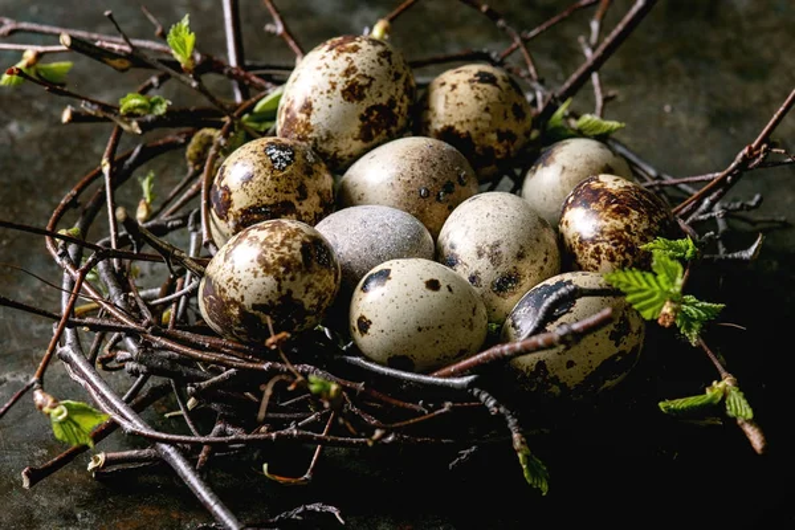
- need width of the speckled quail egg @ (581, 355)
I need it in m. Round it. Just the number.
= 0.03
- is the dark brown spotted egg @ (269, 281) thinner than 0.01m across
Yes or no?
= No
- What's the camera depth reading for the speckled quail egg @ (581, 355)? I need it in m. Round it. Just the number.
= 0.27
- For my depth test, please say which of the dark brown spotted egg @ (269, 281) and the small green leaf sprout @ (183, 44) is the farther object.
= small green leaf sprout
